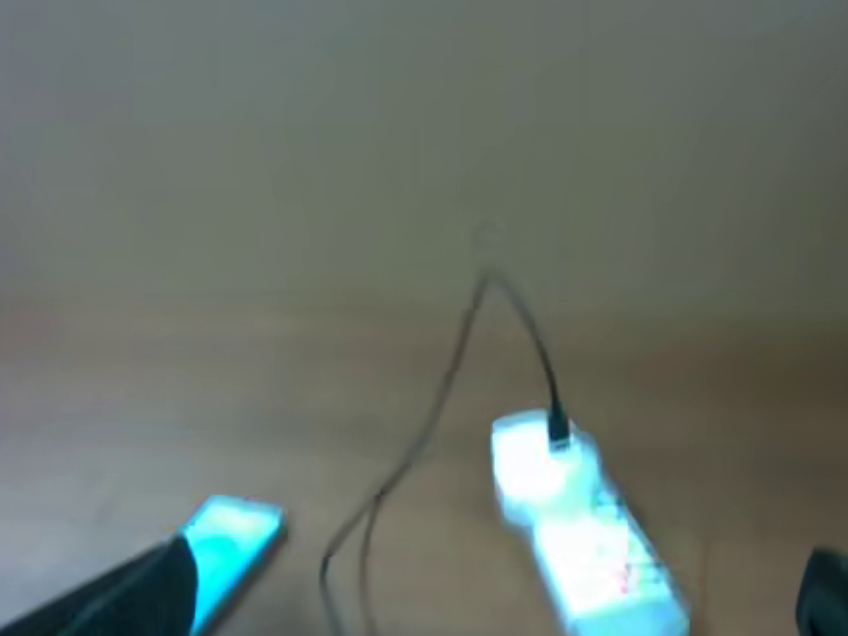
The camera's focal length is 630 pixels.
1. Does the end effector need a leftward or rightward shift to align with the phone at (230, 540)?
Left, as far as I can tell.
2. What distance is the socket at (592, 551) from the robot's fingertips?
Distance is 31.3 cm.
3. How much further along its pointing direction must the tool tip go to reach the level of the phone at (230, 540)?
Estimated 26.2 cm.
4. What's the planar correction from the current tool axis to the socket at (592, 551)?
Go 5.7 cm to the right and 20.6 cm down.
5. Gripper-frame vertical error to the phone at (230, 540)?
For the arm to point straight at the phone at (230, 540), its up/down shift in the gripper frame is 22.9 cm down.
